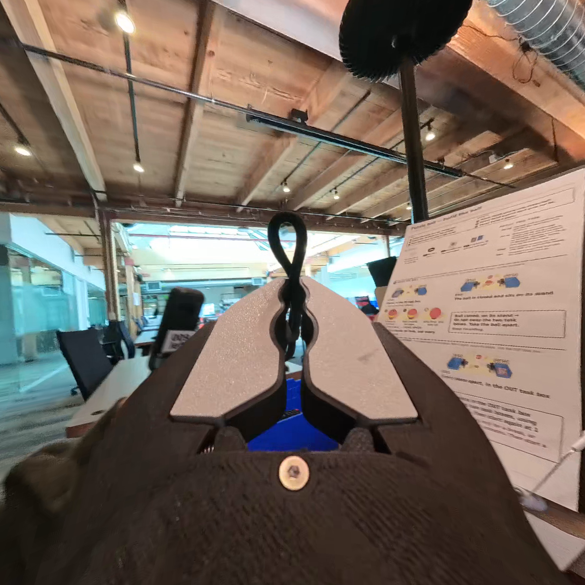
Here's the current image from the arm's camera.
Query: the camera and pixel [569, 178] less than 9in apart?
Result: Nope.
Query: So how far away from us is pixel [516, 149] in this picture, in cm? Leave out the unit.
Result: 415.7
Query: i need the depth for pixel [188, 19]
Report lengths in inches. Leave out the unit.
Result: 86.0
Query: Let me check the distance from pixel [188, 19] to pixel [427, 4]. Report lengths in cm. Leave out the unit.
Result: 238.3
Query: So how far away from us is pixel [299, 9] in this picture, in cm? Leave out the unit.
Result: 127.2
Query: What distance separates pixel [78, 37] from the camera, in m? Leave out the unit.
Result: 2.227
